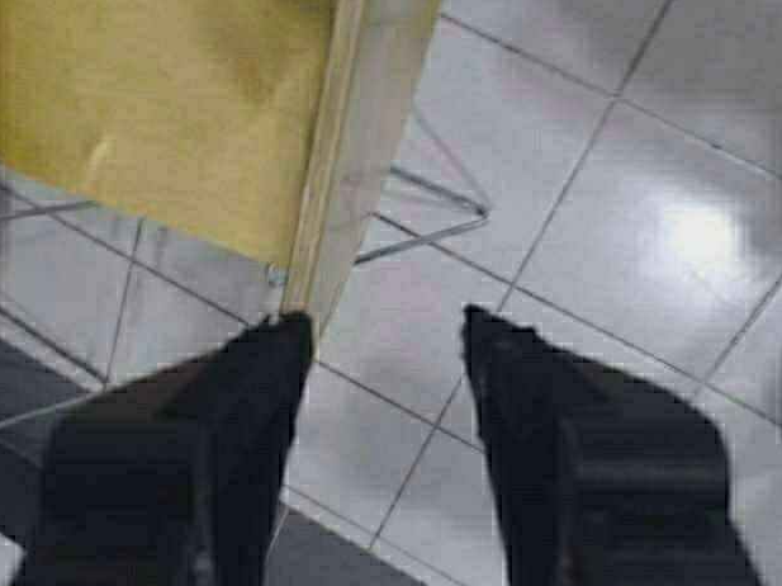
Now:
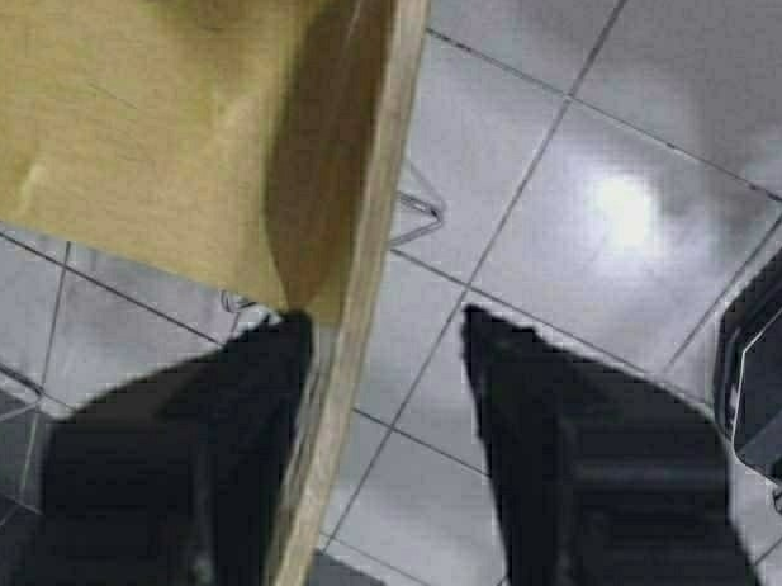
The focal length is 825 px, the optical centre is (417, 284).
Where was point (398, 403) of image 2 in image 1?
[443, 403]
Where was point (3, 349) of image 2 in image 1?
[73, 339]
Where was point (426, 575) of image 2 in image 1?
[468, 580]
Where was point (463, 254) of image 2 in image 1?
[508, 253]
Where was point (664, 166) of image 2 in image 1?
[712, 168]
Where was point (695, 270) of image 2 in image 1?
[740, 273]
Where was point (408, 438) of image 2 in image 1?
[453, 437]
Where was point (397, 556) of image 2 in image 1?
[440, 559]
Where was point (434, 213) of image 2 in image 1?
[480, 212]
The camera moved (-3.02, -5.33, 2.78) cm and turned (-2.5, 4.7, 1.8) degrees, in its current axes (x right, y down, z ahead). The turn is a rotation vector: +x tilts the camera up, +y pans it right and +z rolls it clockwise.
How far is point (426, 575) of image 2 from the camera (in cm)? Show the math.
In image 1: (468, 580)
Lens distortion: small
With the camera's turn undone = (468, 580) rotated by (2.5, -4.7, -1.8) degrees = (409, 539)
Disparity in y = 539 − 575 = -36 px
Pixels from centre = 539 − 284 = 255 px
Depth = (focal length × move down − pixels from centre × move ahead) / disparity = (825 × (-5.33) − 255 × 2.78) / (-36) = (-4397.25 − 708.9) / (-36) = -5106.15 / (-36) = 141.8 cm
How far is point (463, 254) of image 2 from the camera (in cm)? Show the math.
In image 1: (508, 253)
Lens distortion: small
With the camera's turn undone = (508, 253) rotated by (2.5, -4.7, -1.8) degrees = (439, 215)
Disparity in y = 215 − 254 = -39 px
Pixels from centre = 215 − 284 = -69 px
Depth = (focal length × move down − pixels from centre × move ahead) / disparity = (825 × (-5.33) − (-69) × 2.78) / (-39) = (-4397.25 − (-191.82)) / (-39) = -4205.43 / (-39) = 107.8 cm
